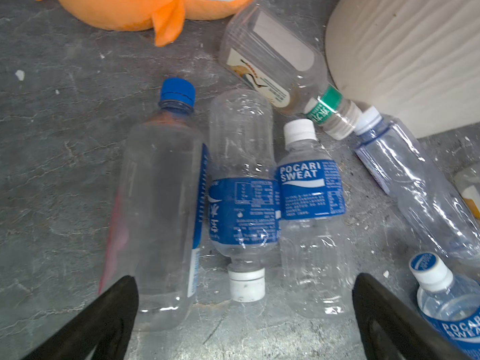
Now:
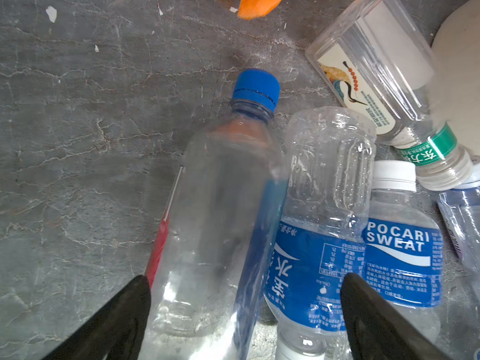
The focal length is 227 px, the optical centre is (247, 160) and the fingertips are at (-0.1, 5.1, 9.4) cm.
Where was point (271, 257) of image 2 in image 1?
[207, 208]
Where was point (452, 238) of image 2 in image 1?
[375, 177]
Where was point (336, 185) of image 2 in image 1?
[243, 142]
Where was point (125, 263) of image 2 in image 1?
[102, 244]
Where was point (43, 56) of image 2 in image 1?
[18, 106]
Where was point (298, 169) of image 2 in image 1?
[217, 139]
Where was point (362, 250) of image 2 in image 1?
[268, 183]
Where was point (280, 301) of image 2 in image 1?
[216, 235]
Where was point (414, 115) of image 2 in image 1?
[299, 85]
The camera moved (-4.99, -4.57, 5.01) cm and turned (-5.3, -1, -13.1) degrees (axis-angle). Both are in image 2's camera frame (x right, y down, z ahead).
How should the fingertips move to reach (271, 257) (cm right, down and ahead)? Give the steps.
Same point in image 1: (207, 208)
Lens distortion: small
Without the rotation = (207, 208) rotated by (5.3, 1, 13.1) degrees = (204, 177)
Disparity in y = 177 − 257 = -80 px
Pixels from centre = 177 − 160 = 17 px
Depth = (focal length × move down − pixels from centre × move ahead) / disparity = (227 × (-4.57) − 17 × 5.01) / (-80) = (-1037.39 − 85.17) / (-80) = -1122.56 / (-80) = 14.0 cm
Right of the camera ≈ 1.5 cm
Down from the camera ≈ 5.6 cm
Offset = (right, down, depth) − fingertips = (1.5, 5.6, 14.0) − (-0.1, 5.1, 9.4) = (1.6, 0.5, 4.6) cm
If I closed now, would that point be between the fingertips? no
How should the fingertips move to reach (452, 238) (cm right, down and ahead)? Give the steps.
Same point in image 1: (375, 177)
Lens distortion: small
Without the rotation = (375, 177) rotated by (5.3, 1, 13.1) degrees = (374, 185)
Disparity in x = 374 − 452 = -78 px
Pixels from centre = 374 − 247 = 127 px
Depth = (focal length × move right − pixels from centre × move ahead) / disparity = (227 × (-4.99) − 127 × 5.01) / (-78) = (-1132.73 − 636.27) / (-78) = -1769 / (-78) = 22.7 cm
Right of the camera ≈ 20.5 cm
Down from the camera ≈ 7.3 cm
Offset = (right, down, depth) − fingertips = (20.5, 7.3, 22.7) − (-0.1, 5.1, 9.4) = (20.6, 2.2, 13.3) cm
If I closed now, would that point be between the fingertips? no
